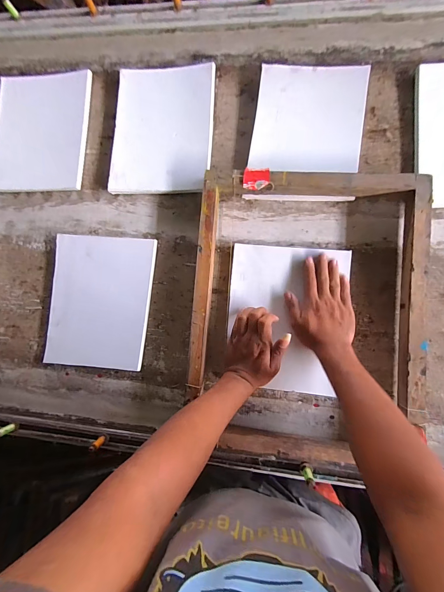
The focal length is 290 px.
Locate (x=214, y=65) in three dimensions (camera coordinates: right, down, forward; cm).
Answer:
(-1.6, -47.1, 59.4)

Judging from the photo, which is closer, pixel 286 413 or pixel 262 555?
pixel 262 555

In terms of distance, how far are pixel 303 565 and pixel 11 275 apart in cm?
70.9

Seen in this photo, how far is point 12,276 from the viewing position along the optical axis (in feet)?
2.071

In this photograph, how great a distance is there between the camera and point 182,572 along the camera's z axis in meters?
0.256

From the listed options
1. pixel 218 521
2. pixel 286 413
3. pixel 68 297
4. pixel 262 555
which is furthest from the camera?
pixel 68 297

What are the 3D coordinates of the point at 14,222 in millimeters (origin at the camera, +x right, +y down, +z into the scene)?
(-459, -164, 645)

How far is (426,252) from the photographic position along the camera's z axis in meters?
0.493

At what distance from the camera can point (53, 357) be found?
59.4 centimetres

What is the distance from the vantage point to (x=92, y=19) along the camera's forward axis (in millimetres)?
621

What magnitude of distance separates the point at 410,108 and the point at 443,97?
0.186 ft

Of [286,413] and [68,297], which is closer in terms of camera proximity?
[286,413]

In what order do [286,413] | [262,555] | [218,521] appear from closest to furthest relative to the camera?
[262,555]
[218,521]
[286,413]

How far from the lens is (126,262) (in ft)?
1.962

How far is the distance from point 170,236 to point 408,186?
445mm

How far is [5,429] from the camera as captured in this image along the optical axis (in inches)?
21.27

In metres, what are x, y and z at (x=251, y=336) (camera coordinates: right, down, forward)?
(0.052, 0.071, 0.510)

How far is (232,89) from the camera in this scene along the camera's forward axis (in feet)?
2.000

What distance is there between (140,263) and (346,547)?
0.582 metres

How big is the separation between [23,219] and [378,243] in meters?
0.742

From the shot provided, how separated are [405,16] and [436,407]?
737mm

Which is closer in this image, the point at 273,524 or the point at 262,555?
the point at 262,555

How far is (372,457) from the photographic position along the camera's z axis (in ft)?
1.195
